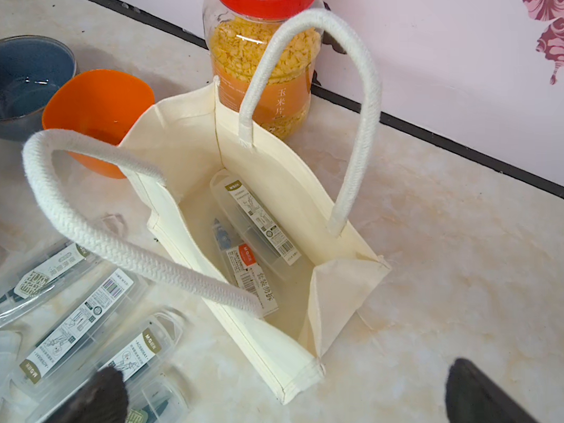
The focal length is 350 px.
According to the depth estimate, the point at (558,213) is 47.3 cm from the camera.
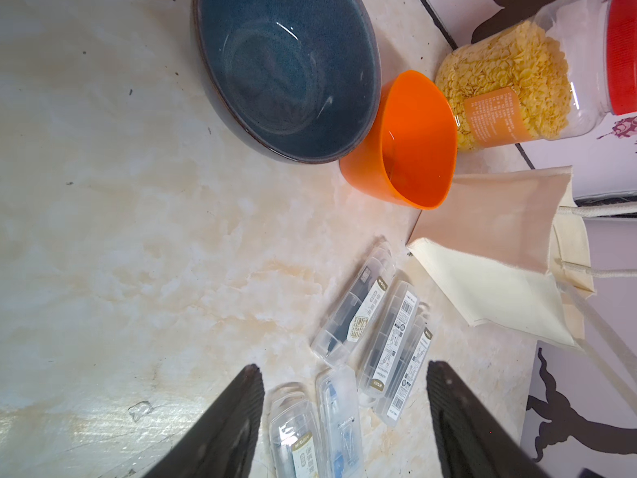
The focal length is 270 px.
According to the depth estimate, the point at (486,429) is 6.4 cm from the camera.
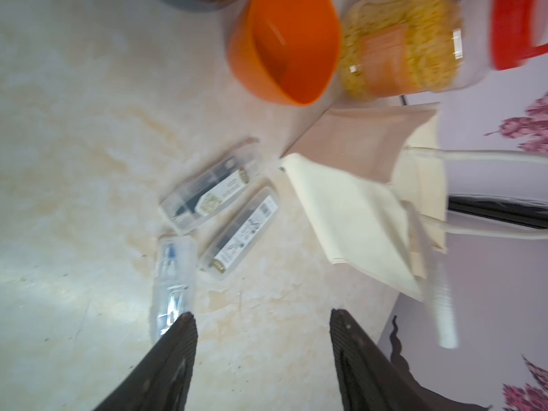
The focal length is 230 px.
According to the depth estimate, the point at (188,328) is 8.8 cm from the camera.
